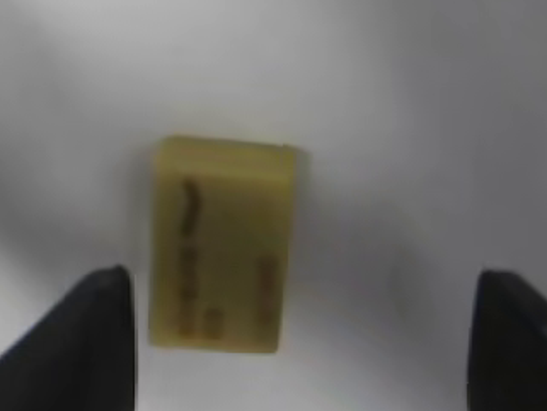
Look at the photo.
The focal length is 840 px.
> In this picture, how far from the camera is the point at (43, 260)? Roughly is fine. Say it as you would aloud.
Fifteen centimetres
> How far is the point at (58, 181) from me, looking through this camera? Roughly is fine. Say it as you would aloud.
Fourteen centimetres
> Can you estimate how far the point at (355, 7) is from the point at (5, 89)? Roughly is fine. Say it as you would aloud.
Six centimetres
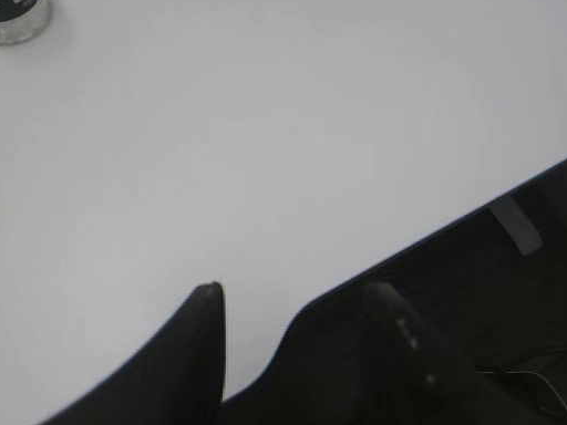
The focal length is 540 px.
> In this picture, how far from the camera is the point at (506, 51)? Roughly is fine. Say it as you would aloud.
Forty-four centimetres
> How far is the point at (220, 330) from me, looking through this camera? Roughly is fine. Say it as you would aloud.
Eleven centimetres
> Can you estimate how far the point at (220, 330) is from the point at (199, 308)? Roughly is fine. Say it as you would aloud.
One centimetre
